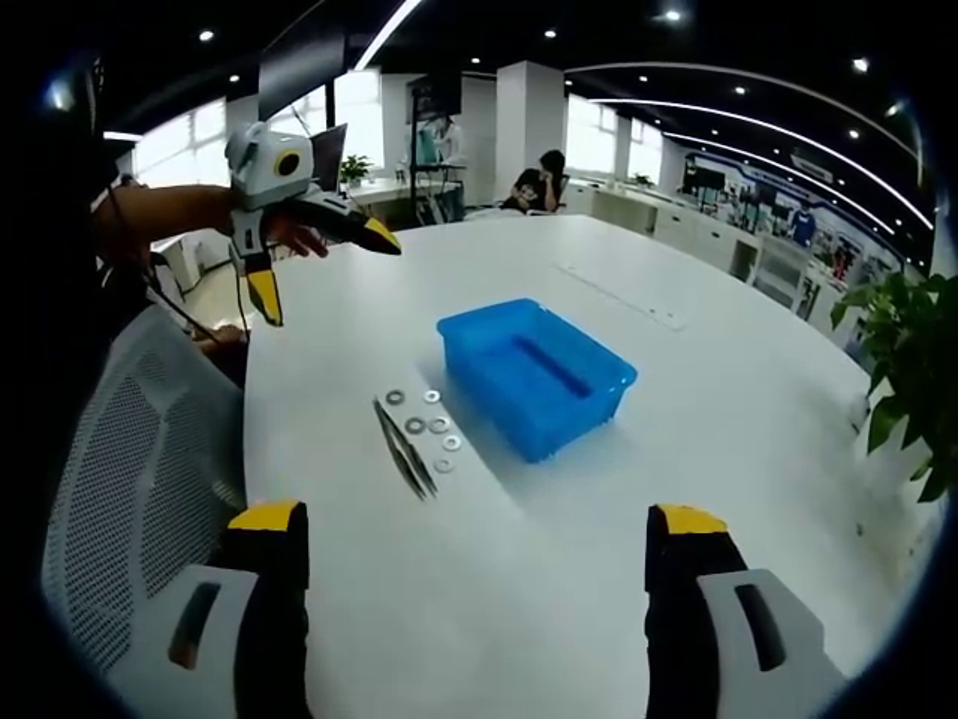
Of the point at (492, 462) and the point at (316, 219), the point at (492, 462) is lower.
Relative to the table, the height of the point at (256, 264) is 14.6 cm.
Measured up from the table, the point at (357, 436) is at 0.0 cm.
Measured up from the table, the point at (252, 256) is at 15.3 cm.
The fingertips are 8.5 cm off the table.
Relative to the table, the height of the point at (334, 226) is 15.8 cm.
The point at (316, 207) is 17.8 cm above the table.
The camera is 21.1 cm above the table.
